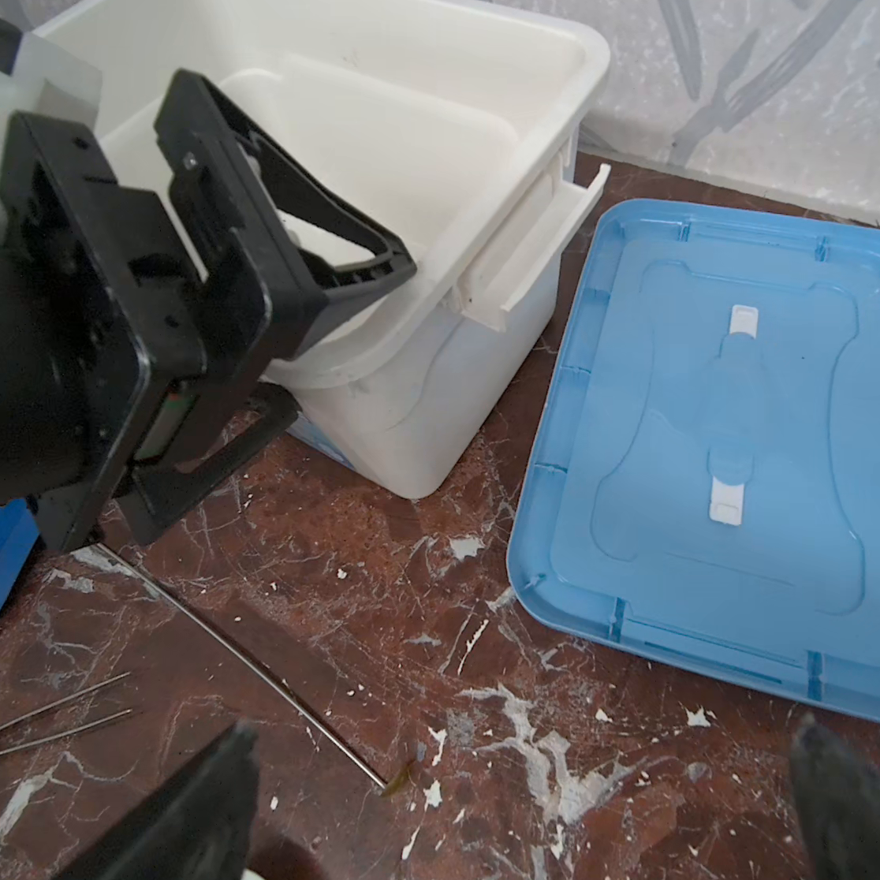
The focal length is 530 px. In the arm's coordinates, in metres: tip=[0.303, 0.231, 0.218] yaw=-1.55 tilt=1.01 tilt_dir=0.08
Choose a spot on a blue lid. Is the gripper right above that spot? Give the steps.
Blue lid: pixel (739, 535)
Spot straight below the gripper: (545, 773)
Gap right in the picture ≈ 0.119 m
Gap up in the picture ≈ 0.115 m
Picture right, in the arm's axes = (cos(yaw), sin(yaw)) = (cos(-1.55), sin(-1.55)) = (0.021, -1.000)
Picture up, in the arm's axes = (-sin(yaw), cos(yaw)) = (1.000, 0.021)
Move = gap right × picture right + gap up × picture up = 0.119 × (0.021, -1.000) + 0.115 × (1.000, 0.021) = (0.117, -0.117) m
New position = tip + move = (0.303, 0.231) + (0.117, -0.117) = (0.420, 0.114) m
Length of the move = √(0.117² + (-0.117)²) = 0.165 m
Lined up (within 0.02 m)? 0.165 ≥ 0.02, so no
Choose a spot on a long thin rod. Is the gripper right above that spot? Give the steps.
Long thin rod: pixel (287, 693)
Spot straight below the gripper: (545, 773)
Gap right in the picture ≈ -0.143 m
Gap up in the picture ≈ 0.037 m
Picture right, in the arm's axes = (cos(yaw), sin(yaw)) = (cos(-1.55), sin(-1.55)) = (0.021, -1.000)
Picture up, in the arm's axes = (-sin(yaw), cos(yaw)) = (1.000, 0.021)
Move = gap right × picture right + gap up × picture up = -0.143 × (0.021, -1.000) + 0.037 × (1.000, 0.021) = (0.034, 0.144) m
New position = tip + move = (0.303, 0.231) + (0.034, 0.144) = (0.337, 0.375) m
Length of the move = √(0.034² + 0.144²) = 0.148 m
Lined up (within 0.02 m)? 0.148 ≥ 0.02, so no
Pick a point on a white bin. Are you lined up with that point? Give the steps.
White bin: pixel (423, 95)
Spot straight below the gripper: (545, 773)
Gap right in the picture ≈ -0.064 m
Gap up in the picture ≈ 0.353 m
Picture right, in the arm's axes = (cos(yaw), sin(yaw)) = (cos(-1.55), sin(-1.55)) = (0.021, -1.000)
Picture up, in the arm's axes = (-sin(yaw), cos(yaw)) = (1.000, 0.021)
Move = gap right × picture right + gap up × picture up = -0.064 × (0.021, -1.000) + 0.353 × (1.000, 0.021) = (0.352, 0.071) m
New position = tip + move = (0.303, 0.231) + (0.352, 0.071) = (0.655, 0.302) m
Length of the move = √(0.352² + 0.071²) = 0.359 m
Lined up (within 0.02 m)? 0.359 ≥ 0.02, so no
